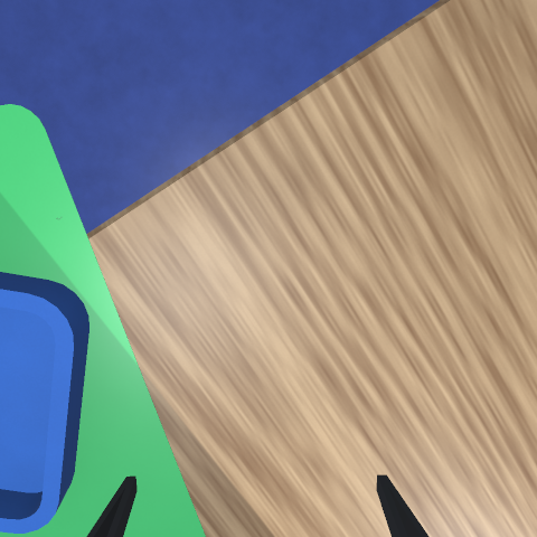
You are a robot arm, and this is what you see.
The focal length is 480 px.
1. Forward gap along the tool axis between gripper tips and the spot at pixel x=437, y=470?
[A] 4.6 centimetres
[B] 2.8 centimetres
[A] 4.6 centimetres
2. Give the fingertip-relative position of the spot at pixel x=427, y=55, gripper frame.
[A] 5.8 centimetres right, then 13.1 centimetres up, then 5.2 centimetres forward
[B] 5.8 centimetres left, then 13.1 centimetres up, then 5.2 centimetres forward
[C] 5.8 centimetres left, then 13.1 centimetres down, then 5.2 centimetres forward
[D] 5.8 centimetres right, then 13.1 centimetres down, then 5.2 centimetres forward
[A] 5.8 centimetres right, then 13.1 centimetres up, then 5.2 centimetres forward
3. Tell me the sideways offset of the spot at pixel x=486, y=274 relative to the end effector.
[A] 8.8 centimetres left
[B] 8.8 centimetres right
[B] 8.8 centimetres right
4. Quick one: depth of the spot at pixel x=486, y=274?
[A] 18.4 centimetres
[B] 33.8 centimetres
[A] 18.4 centimetres
